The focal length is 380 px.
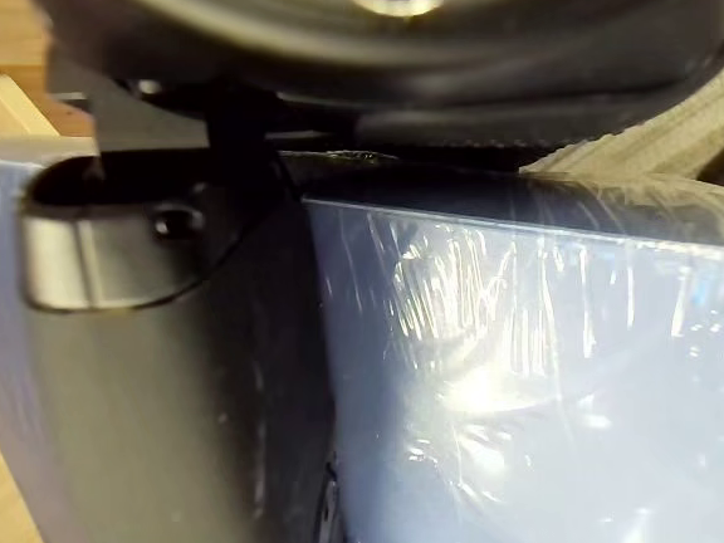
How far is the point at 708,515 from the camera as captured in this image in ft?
0.221

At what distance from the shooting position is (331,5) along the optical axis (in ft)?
0.123

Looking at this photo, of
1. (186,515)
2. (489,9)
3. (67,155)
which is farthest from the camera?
(67,155)

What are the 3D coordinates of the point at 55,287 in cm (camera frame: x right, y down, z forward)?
(-3.6, 0.2, 4.5)

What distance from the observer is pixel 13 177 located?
0.087 m

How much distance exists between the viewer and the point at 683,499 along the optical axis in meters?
0.068

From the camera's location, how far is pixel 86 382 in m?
0.050

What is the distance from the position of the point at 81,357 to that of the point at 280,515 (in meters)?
0.043

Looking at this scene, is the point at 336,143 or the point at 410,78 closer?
the point at 410,78

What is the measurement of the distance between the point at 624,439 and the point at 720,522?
2.7 cm

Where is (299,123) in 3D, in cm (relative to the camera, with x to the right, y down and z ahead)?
(-0.9, -2.1, 5.3)

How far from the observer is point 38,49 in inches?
9.80

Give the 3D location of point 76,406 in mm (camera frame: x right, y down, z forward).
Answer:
(-38, 18, 51)

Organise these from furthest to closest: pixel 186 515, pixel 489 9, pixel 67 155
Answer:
pixel 67 155
pixel 186 515
pixel 489 9

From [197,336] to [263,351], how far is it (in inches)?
0.49

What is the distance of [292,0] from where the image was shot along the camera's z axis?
38 mm

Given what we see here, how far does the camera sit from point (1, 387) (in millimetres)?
162

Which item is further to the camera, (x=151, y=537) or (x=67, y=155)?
(x=67, y=155)

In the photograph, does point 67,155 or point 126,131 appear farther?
point 67,155

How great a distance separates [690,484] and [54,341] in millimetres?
102

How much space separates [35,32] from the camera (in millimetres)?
246

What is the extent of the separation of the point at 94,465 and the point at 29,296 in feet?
0.086

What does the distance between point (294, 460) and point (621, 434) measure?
0.058 meters
